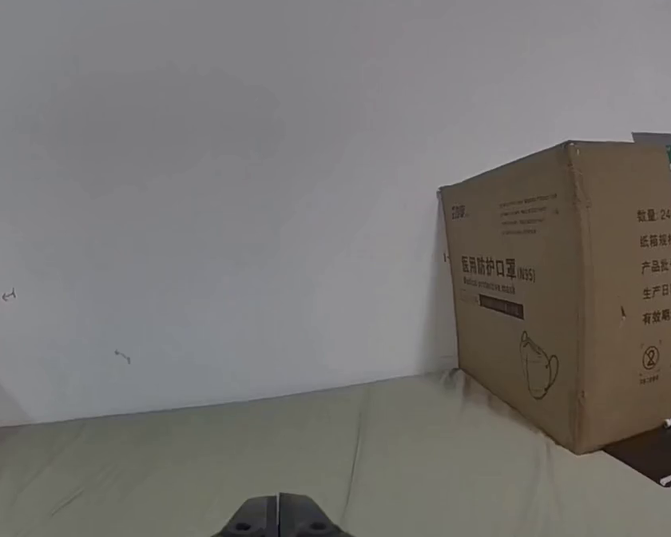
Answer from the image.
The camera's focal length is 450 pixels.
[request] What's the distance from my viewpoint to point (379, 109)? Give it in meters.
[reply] ~1.216 meters.
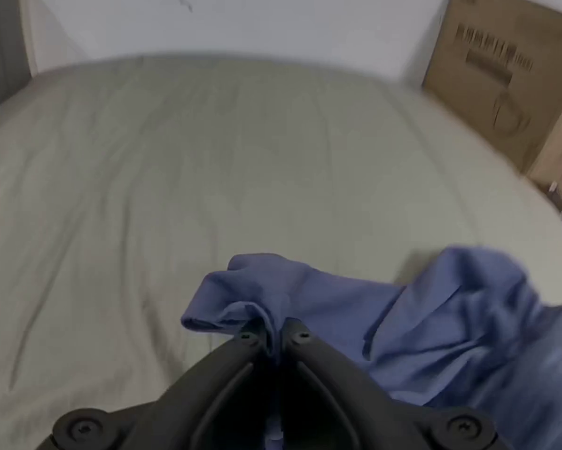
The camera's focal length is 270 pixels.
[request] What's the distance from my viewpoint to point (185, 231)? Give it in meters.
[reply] ~0.238 meters.
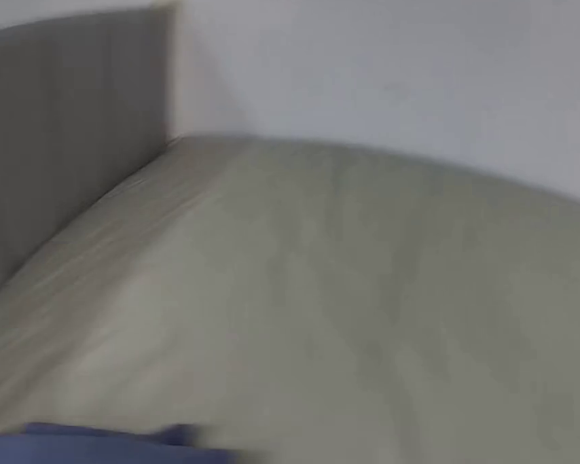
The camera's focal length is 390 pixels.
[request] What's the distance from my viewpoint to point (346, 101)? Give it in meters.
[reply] ~0.992 meters.
